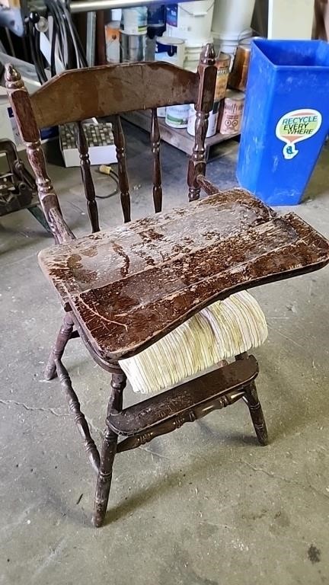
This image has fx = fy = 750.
From the look of it, the cardboard box at column 94, row 141 is 2.5m from the camera.
Looking at the striped cushion at column 199, row 343 and the paint can at column 221, row 75, the camera sits closer to the striped cushion.
Measured in 3D, the distance from the striped cushion at column 199, row 343 to the wooden chair back at column 112, row 102 is 0.5m.
The camera sees the wooden chair back at column 112, row 102 at a depth of 1.6m.
The distance separating the spot at column 184, row 48 and the cardboard box at column 94, row 141 is roughly 0.4m.
From the lens, the spot at column 184, row 48 is about 2.4m away.
